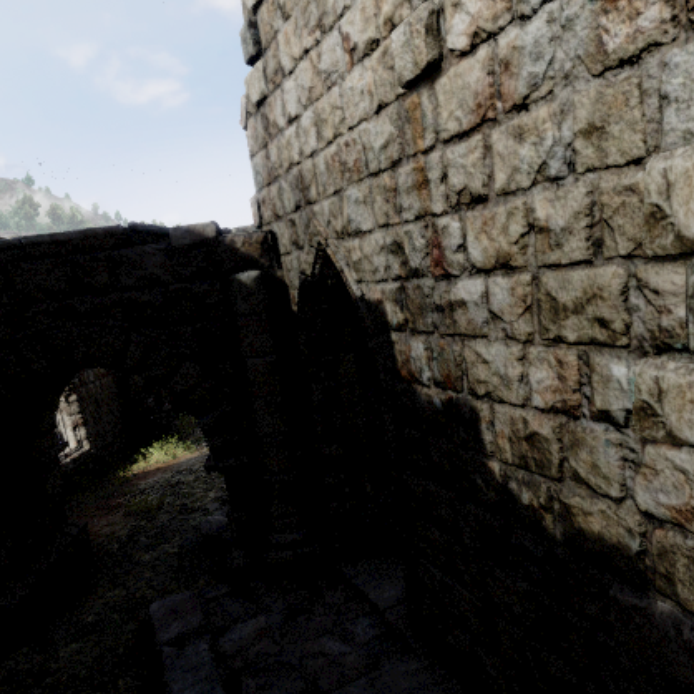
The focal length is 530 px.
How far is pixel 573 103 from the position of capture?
2.59 meters

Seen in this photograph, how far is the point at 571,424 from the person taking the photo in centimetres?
290

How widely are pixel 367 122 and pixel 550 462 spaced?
9.49ft

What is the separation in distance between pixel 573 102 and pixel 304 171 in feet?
11.0

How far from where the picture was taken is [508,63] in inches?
115

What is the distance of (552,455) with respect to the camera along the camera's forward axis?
3071 mm

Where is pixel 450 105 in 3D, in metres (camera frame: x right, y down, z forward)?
(0.64, -1.47, 3.37)

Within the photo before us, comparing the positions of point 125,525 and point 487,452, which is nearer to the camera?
point 487,452

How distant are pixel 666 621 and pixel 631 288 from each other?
5.34 feet

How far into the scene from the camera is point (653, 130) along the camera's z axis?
2.27m

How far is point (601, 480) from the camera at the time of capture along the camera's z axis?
2775 mm

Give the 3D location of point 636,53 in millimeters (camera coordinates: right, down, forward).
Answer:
(1203, -1206, 2287)

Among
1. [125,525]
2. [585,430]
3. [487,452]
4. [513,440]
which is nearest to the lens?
[585,430]

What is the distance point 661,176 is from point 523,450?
5.68 ft

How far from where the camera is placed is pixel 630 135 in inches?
93.0

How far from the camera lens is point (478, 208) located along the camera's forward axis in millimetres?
3295

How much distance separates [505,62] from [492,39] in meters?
0.17

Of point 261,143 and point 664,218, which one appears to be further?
point 261,143

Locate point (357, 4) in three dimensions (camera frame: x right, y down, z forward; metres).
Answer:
(0.08, -2.52, 4.12)

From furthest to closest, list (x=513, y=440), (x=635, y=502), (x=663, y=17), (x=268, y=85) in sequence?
(x=268, y=85) > (x=513, y=440) > (x=635, y=502) > (x=663, y=17)

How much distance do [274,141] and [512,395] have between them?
424cm

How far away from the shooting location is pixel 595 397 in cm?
273
